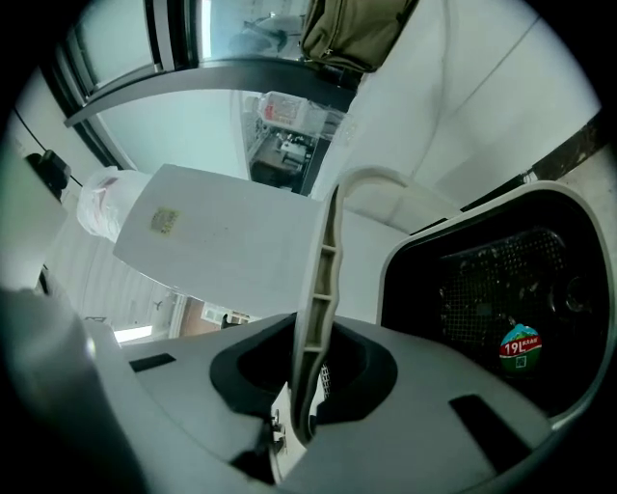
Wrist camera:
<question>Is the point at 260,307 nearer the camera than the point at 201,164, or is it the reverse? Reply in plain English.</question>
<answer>Comparing how far the point at 260,307 and the point at 201,164 are from the camera, the nearer is the point at 260,307.</answer>
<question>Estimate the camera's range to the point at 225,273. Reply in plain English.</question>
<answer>Relative to the camera, the point at 225,273 sits at a depth of 234 millimeters.</answer>
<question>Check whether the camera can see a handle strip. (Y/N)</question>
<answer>Y</answer>
